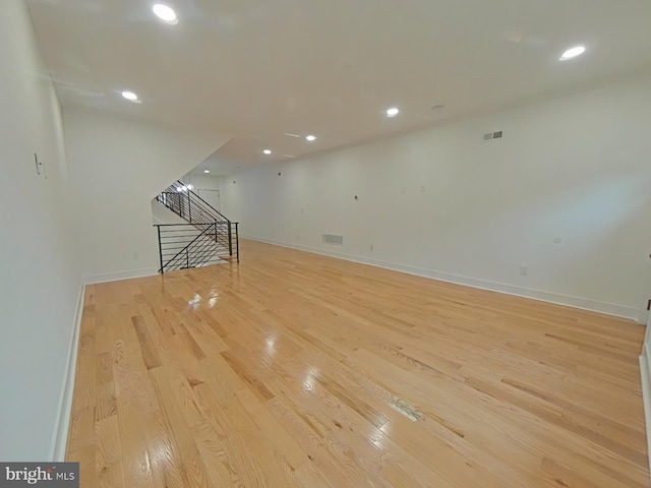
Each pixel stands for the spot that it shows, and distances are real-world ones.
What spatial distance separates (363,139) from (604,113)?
3484 mm

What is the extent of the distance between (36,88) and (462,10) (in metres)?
3.27

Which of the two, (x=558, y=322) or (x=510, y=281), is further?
(x=510, y=281)

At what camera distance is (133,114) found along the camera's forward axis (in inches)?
161

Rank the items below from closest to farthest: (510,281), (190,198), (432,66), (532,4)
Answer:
1. (532,4)
2. (432,66)
3. (510,281)
4. (190,198)

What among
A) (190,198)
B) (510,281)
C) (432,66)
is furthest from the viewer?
(190,198)

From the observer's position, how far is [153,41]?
2281 mm

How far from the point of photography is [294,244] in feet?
26.2

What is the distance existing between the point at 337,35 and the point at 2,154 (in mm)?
2231

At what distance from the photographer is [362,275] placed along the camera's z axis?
494 cm

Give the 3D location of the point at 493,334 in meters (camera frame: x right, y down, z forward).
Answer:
(1.66, 0.90, 2.62)

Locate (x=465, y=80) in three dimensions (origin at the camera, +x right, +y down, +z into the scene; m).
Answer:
(1.54, -1.80, 2.93)

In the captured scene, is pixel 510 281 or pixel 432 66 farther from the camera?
pixel 510 281

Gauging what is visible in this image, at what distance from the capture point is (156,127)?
4.62 metres

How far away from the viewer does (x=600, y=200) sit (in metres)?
3.08

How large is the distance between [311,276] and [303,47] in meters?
3.42

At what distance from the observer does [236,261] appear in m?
6.03

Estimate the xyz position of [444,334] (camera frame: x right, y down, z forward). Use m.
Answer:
(1.17, 0.90, 2.62)

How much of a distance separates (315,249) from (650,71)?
6.08 m

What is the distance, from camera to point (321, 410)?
5.41 feet

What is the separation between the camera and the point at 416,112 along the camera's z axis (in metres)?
3.87

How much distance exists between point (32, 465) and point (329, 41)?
3.02 metres

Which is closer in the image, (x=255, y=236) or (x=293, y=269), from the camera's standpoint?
(x=293, y=269)
